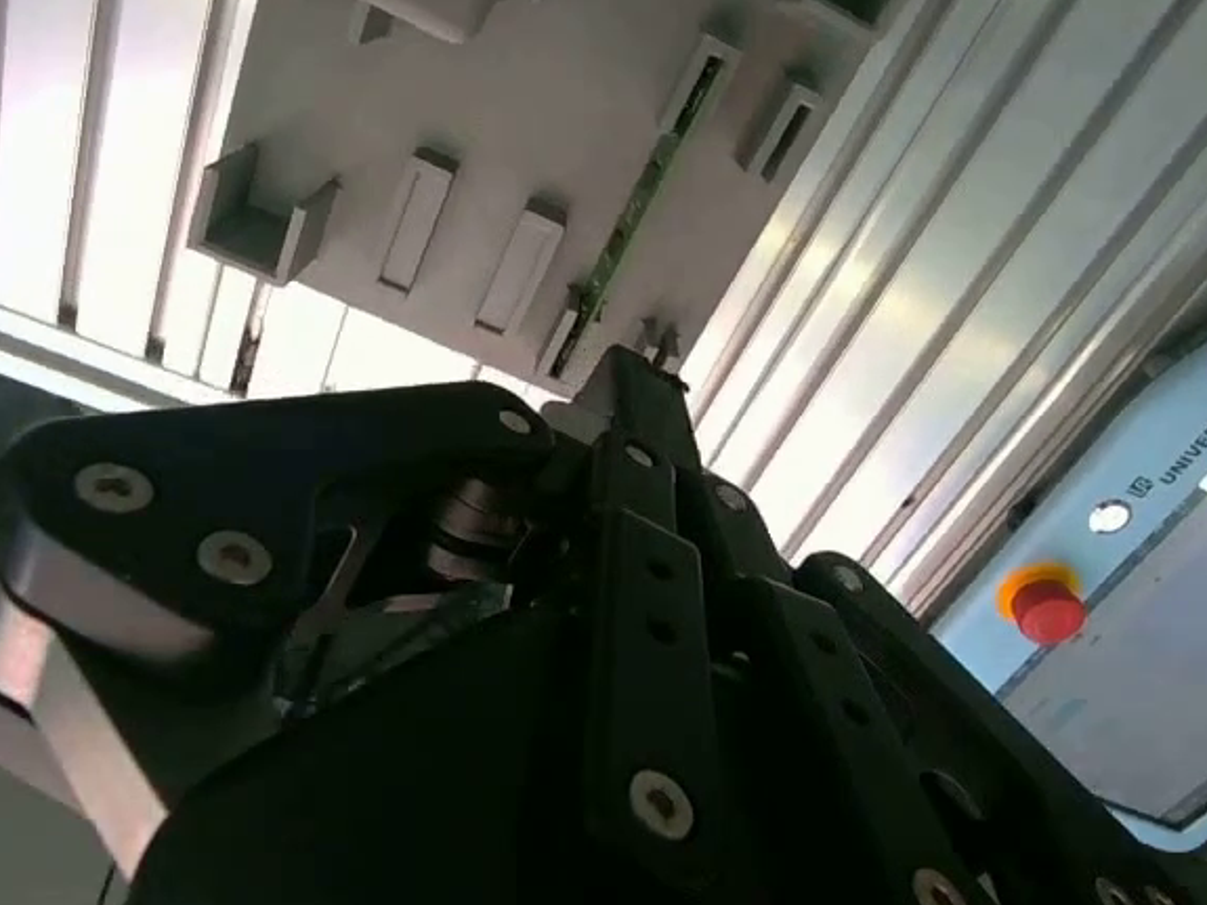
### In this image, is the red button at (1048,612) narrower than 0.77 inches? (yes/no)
No

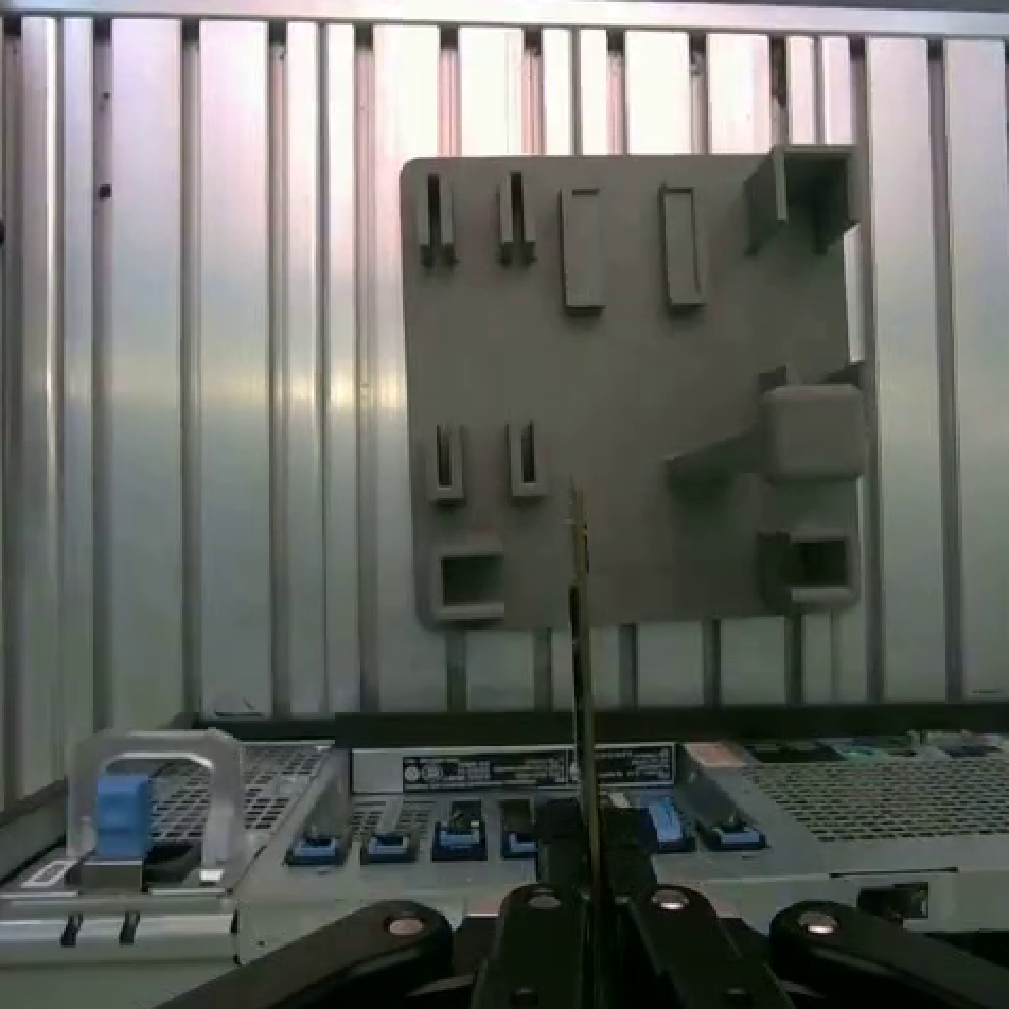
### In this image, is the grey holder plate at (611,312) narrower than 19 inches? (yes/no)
Yes

